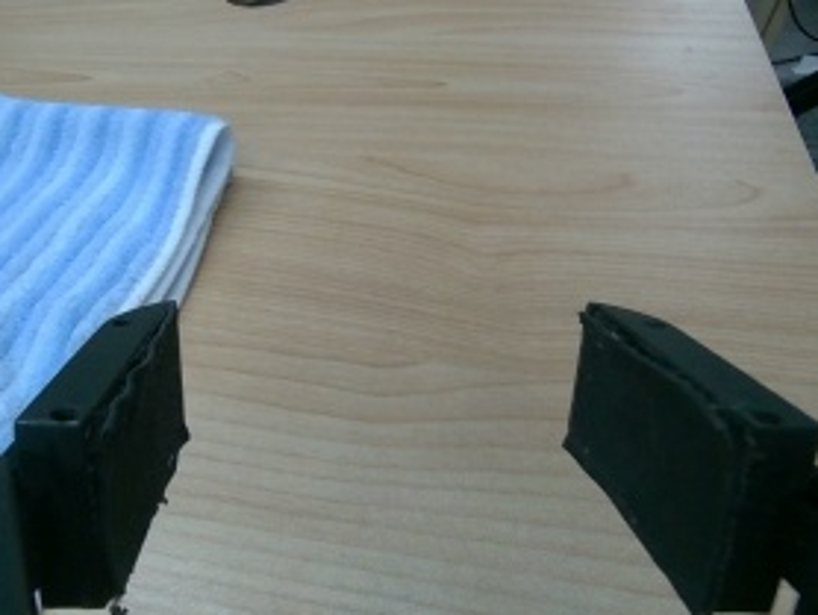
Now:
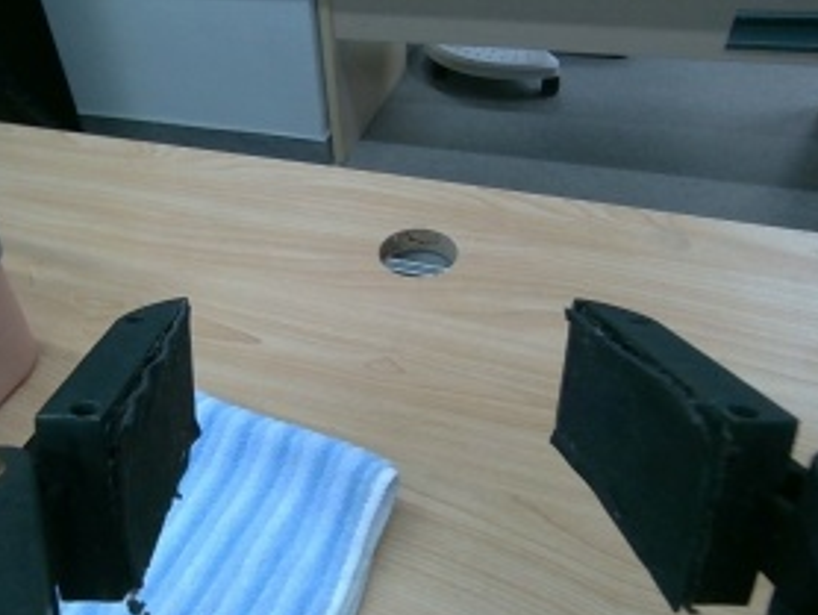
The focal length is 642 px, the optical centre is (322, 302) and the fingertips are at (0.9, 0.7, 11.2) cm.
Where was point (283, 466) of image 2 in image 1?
[104, 149]
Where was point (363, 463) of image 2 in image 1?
[190, 119]
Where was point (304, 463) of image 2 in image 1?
[126, 137]
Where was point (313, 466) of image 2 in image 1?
[137, 137]
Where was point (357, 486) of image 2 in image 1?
[184, 142]
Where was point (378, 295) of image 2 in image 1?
[221, 26]
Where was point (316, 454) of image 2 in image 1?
[138, 125]
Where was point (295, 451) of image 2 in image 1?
[115, 128]
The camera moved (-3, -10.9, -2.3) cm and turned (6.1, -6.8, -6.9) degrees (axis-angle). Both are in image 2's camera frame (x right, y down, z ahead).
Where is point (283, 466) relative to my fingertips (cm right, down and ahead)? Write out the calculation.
Match in image 1: (104, 149)
Lens distortion: small
Without the rotation = (104, 149) rotated by (-6.1, 6.8, 6.9) degrees = (204, 204)
Shift in y = 204 - 466 = -262 px
Pixels from centre = 204 - 302 = -98 px
Depth = (focal length * move down - pixels from centre * move ahead) / shift = (642 * (-10.9) - (-98) * (-2.3)) / (-262) = (-6997.8 - 225.4) / (-262) = -7223.2 / (-262) = 27.6 cm
Right of the camera = (x - centre x) * depth / focal length = (283 - 322) * 27.6 / 642 = -1.7 cm
Down from the camera = (y - centre y) * depth / focal length = (466 - 302) * 27.6 / 642 = 7.1 cm
Offset = (right, down, depth) - fingertips = (-1.7, 7.1, 27.6) - (0.9, 0.7, 11.2) = (-2.6, 6.4, 16.4) cm
Between the fingers? no
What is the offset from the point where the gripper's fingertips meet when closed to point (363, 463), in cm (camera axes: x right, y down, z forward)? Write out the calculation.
Match in image 1: (190, 119)
Lens distortion: small
Without the rotation = (190, 119) rotated by (-6.1, 6.8, 6.9) degrees = (288, 184)
Shift in y = 184 - 463 = -279 px
Pixels from centre = 184 - 302 = -118 px
Depth = (focal length * move down - pixels from centre * move ahead) / shift = (642 * (-10.9) - (-118) * (-2.3)) / (-279) = (-6997.8 - 271.4) / (-279) = -7269.2 / (-279) = 26.1 cm
Right of the camera = (x - centre x) * depth / focal length = (363 - 322) * 26.1 / 642 = 1.7 cm
Down from the camera = (y - centre y) * depth / focal length = (463 - 302) * 26.1 / 642 = 6.5 cm
Offset = (right, down, depth) - fingertips = (1.7, 6.5, 26.1) - (0.9, 0.7, 11.2) = (0.8, 5.8, 14.9) cm
Between the fingers? no
